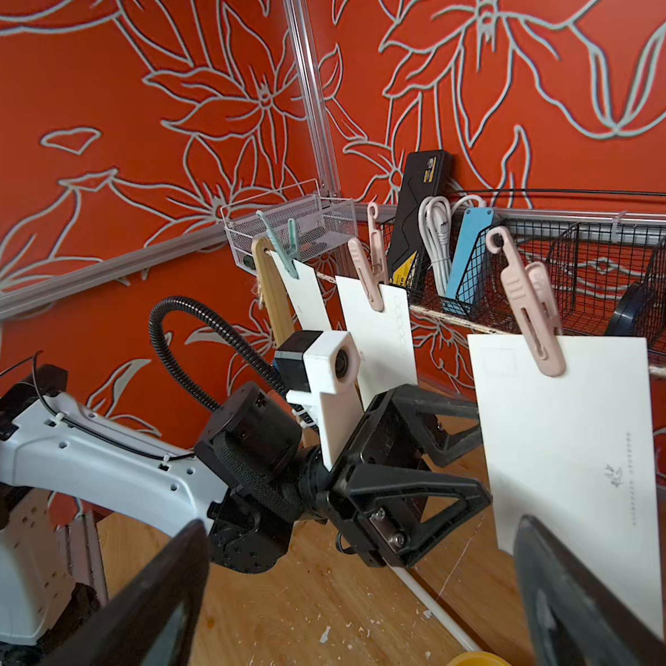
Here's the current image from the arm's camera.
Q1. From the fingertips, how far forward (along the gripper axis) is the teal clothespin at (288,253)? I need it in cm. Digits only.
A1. 32.4

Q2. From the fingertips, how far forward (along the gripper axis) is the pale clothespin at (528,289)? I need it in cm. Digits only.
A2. 11.0

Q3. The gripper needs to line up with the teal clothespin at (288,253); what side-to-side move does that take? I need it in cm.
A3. left by 8.4

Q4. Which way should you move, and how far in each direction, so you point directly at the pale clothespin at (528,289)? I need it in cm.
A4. right by 8.0 and up by 2.0

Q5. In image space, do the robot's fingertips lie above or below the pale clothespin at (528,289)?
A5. below

